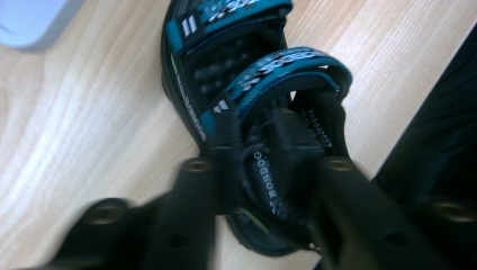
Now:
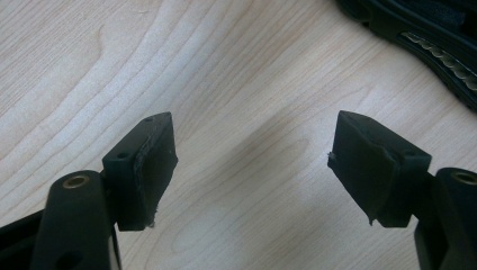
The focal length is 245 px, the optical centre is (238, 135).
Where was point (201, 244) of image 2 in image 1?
out of view
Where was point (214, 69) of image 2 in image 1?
[67, 157]
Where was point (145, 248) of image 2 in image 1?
out of view
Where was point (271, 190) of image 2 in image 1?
hidden
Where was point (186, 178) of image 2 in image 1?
hidden
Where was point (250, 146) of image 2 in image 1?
hidden
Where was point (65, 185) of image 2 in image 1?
on the gripper
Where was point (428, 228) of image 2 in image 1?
on the gripper
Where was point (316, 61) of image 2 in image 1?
[150, 131]
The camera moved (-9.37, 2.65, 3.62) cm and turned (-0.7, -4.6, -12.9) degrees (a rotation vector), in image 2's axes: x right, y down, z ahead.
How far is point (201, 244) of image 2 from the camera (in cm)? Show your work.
Same point in image 1: out of view, so can't triangulate
Depth ≈ 14.6 cm
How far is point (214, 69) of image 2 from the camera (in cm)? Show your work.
Same point in image 1: (67, 157)
Lens distortion: small
Without the rotation = (67, 157) rotated by (0.7, 4.6, 12.9) degrees = (94, 118)
Parallax in x = 94 − 214 = -120 px
Pixels from centre = 94 − 238 = -144 px
Depth = (focal length × move right − pixels from centre × move ahead) / parallax = (245 × (-9.37) − (-144) × 3.62) / (-120) = (-2295.65 − (-521.28)) / (-120) = -1774.37 / (-120) = 14.8 cm
